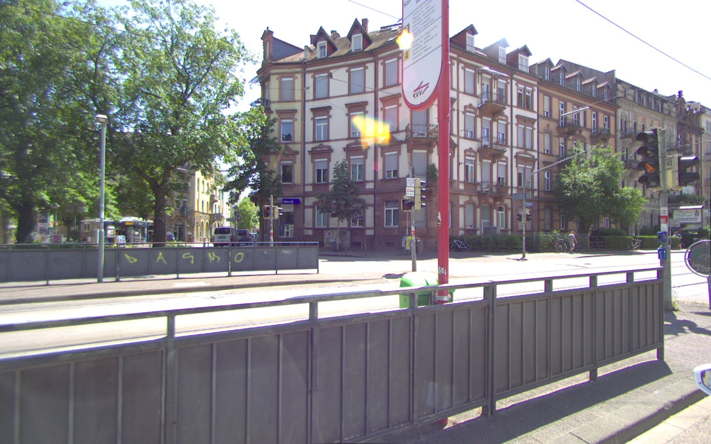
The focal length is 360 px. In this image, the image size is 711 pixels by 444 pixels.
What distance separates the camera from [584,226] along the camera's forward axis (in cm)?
3276

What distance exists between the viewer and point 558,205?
32.8m

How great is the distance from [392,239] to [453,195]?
622cm

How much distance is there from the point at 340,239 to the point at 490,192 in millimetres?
13722

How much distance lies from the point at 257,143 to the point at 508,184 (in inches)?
886

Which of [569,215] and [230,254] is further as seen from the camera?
[569,215]

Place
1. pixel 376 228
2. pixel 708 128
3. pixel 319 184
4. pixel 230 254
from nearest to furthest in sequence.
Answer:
pixel 230 254, pixel 376 228, pixel 319 184, pixel 708 128

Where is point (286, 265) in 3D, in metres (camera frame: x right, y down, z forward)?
(-2.33, 1.28, 11.91)

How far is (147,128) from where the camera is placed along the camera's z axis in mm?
16727

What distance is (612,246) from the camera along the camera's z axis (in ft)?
108

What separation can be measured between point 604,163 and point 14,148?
131 ft

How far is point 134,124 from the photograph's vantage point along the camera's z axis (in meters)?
16.5

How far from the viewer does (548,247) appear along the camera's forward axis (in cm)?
2884

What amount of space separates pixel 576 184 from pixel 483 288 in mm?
27003

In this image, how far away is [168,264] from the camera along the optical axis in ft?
33.7

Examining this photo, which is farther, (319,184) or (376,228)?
(319,184)

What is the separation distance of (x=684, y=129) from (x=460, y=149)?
46.7 metres

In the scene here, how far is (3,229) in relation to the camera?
117 ft

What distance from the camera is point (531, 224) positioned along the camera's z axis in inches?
1373

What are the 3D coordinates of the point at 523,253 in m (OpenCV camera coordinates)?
(11.23, 1.87, 24.76)

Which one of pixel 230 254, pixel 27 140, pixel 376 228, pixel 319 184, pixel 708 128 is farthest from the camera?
pixel 708 128

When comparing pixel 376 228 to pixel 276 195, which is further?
pixel 276 195

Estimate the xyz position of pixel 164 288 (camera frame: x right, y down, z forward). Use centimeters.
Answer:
(-452, 142, 853)
